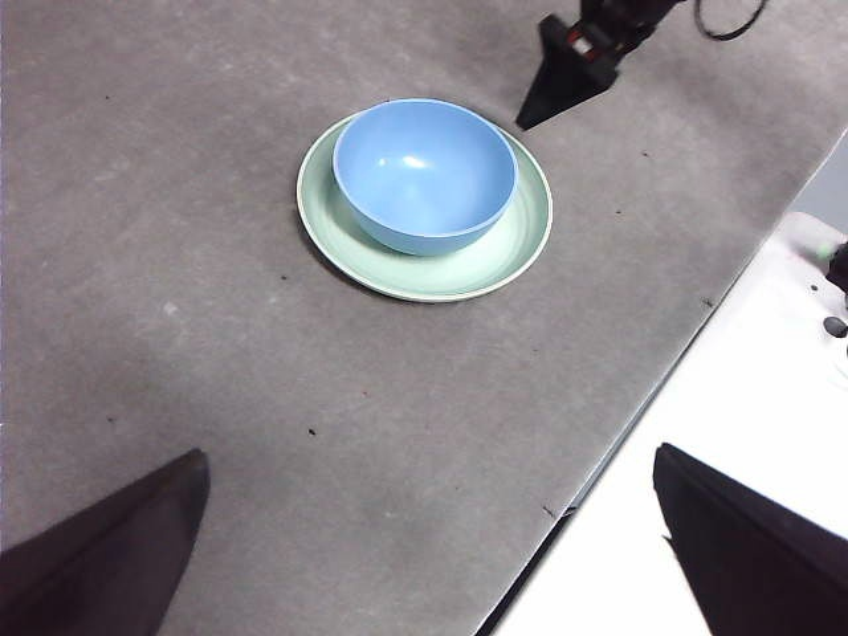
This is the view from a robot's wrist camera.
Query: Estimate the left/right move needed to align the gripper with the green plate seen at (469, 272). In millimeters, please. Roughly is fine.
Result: 26 millimetres right
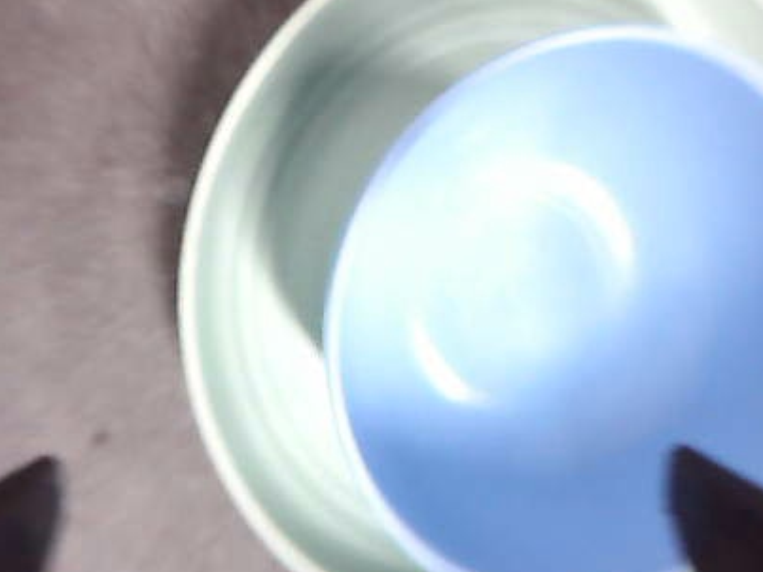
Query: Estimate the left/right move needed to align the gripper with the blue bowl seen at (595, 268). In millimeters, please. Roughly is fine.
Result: 66 millimetres right
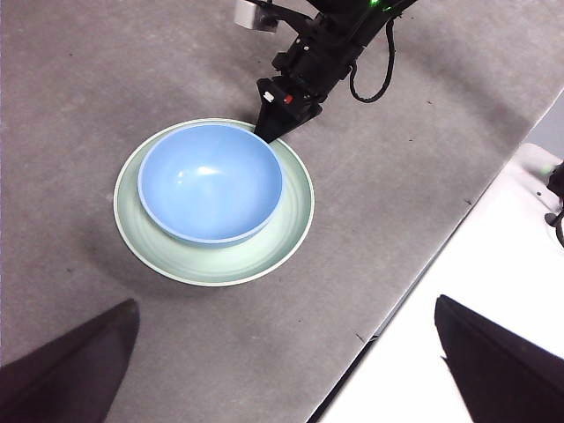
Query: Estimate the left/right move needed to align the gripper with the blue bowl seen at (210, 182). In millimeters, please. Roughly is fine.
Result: 88 millimetres left
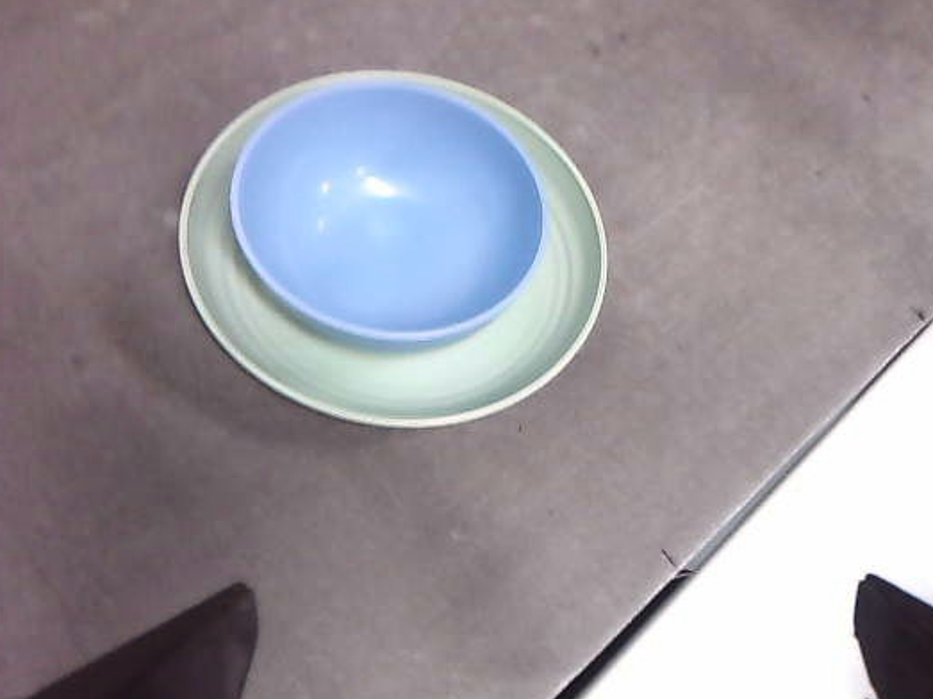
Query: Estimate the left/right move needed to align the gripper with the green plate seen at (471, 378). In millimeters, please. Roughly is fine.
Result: 43 millimetres left
